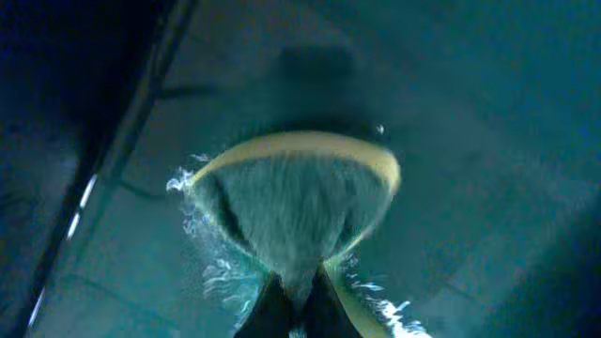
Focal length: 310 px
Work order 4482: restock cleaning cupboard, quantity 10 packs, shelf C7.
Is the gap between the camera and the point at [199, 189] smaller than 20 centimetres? Yes
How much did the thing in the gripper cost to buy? The photo doesn't show a price, so I can't tell.
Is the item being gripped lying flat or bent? Bent, pinched at the bottom
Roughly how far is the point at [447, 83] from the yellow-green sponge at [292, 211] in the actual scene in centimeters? Close to 6.0 centimetres.
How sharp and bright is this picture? Dim and blurry
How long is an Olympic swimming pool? 50 metres
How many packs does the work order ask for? The work order asks for 10 packs.
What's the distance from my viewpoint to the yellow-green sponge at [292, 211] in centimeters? Close to 8.7 centimetres.
